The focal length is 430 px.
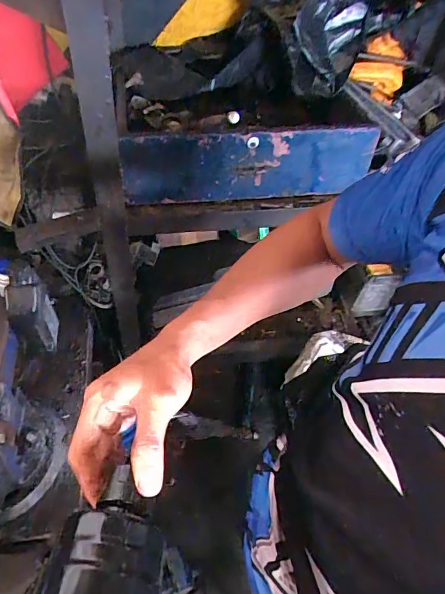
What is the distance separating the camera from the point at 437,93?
1120 millimetres

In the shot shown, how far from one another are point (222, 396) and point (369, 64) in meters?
1.102

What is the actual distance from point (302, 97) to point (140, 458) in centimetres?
96.4

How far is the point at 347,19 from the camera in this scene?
3.301ft

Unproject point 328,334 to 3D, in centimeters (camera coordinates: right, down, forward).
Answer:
(31.9, 11.1, 132.4)

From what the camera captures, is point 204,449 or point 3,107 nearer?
point 3,107

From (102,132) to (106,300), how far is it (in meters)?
0.500

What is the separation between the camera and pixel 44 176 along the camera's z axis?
101.1 centimetres

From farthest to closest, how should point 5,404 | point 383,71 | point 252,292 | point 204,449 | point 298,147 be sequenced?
1. point 204,449
2. point 383,71
3. point 298,147
4. point 5,404
5. point 252,292

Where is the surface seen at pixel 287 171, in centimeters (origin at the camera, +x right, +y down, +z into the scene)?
(13.2, -25.5, 87.9)

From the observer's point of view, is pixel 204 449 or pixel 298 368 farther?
pixel 204 449

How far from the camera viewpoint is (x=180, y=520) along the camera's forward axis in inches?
52.12

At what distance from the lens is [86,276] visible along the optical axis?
106.5cm

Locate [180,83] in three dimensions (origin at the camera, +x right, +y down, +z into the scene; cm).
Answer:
(-11.0, -55.8, 111.4)

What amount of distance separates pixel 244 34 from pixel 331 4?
8.35 inches

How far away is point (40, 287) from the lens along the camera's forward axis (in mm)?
880

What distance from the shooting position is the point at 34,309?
2.866 feet

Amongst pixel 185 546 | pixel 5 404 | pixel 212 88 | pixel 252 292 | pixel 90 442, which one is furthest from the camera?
pixel 185 546

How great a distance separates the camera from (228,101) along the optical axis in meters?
1.080

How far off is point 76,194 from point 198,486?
1004 mm

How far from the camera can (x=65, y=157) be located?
3.419ft

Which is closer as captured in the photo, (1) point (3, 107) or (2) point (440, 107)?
(1) point (3, 107)

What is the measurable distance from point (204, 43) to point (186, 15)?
0.102 meters
